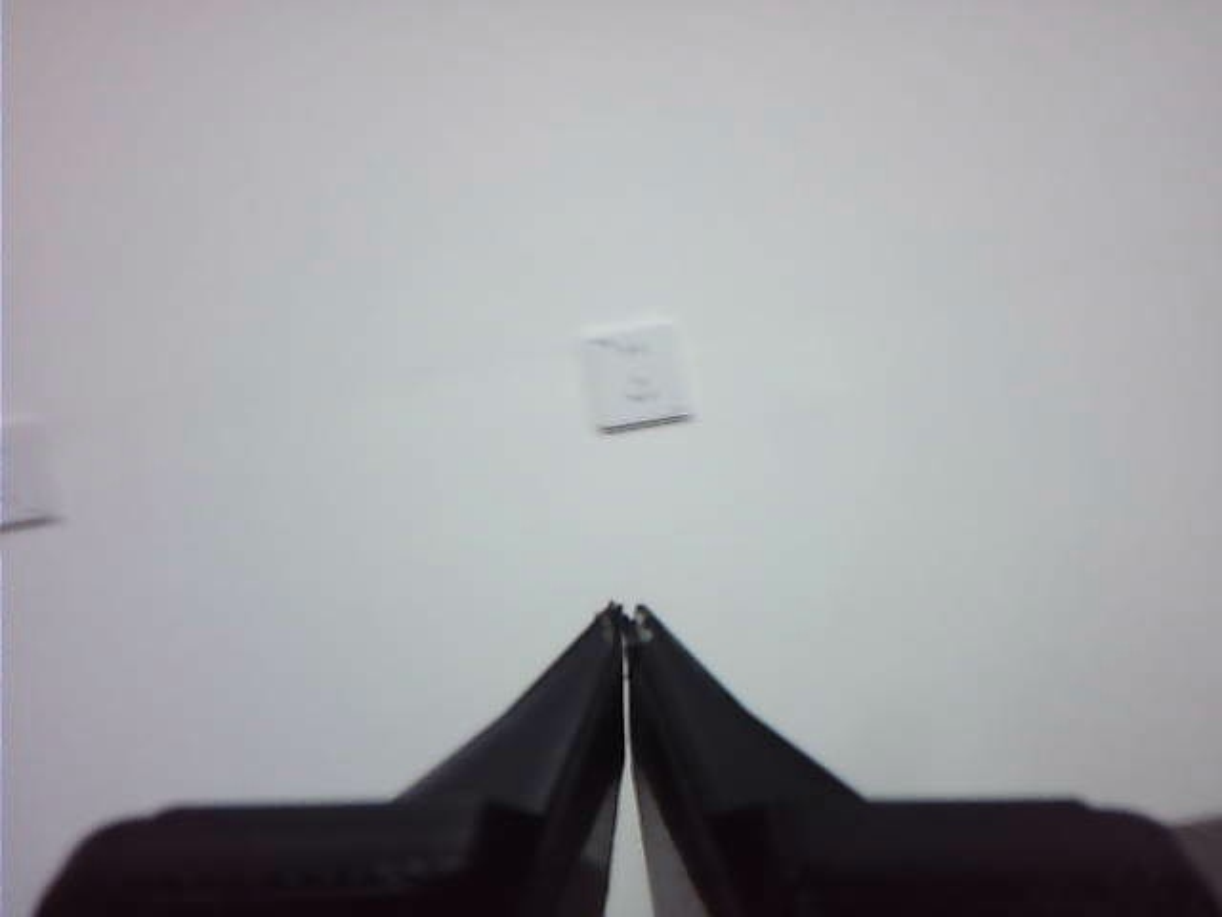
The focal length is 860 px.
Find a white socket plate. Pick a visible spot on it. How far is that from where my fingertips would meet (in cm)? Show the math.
Where the fingertips would meet: at (624, 635), depth ~ 13.3 cm
White socket plate: at (634, 375), depth ~ 80.6 cm
Ahead = object depth - fingertip depth = 80.6 - 13.3 = 67.3 cm
Right of the fingertips ~ 0.9 cm
Down from the fingertips ~ -10.6 cm
Total distance = sqrt(ahead**2 + right**2 + down**2) = sqrt(67.3**2 + 0.9**2 + (-10.6)**2) = 68.1 cm
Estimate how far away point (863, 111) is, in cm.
82.8
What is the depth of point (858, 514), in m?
0.816
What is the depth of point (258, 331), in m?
0.795
